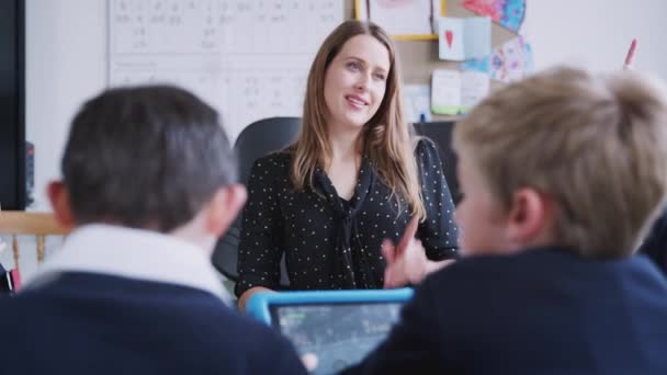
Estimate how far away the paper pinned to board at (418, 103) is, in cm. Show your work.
Edge pixels: (416, 83), (416, 122)
Real span: about 14.4 cm
Span in pixels = 122 - 83 = 39 px
Focal length: about 640 px
Depth = focal length * real span / span in pixels = 640 * 14.4 / 39 = 236.3 cm
